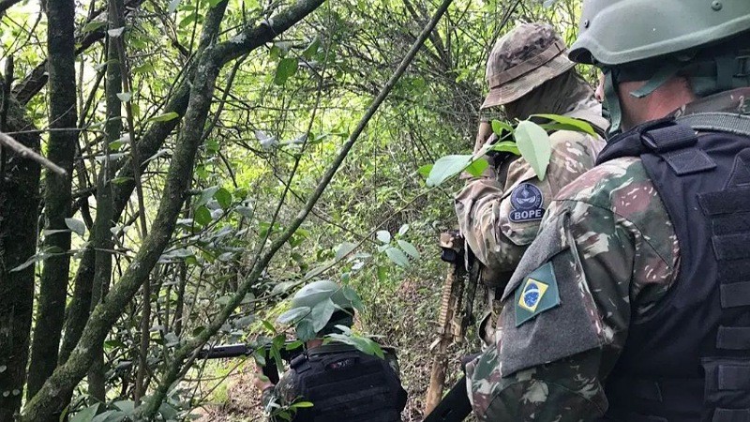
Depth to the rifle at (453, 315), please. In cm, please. Approx. 284 centimeters.
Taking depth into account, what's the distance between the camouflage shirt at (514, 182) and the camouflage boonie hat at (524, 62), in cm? Approx. 38 centimeters.
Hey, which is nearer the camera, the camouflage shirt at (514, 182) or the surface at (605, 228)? The surface at (605, 228).
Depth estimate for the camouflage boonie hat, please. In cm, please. Approx. 255 centimeters.
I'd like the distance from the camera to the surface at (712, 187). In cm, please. Approx. 159 centimeters.
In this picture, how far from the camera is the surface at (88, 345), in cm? Approx. 167 centimeters.
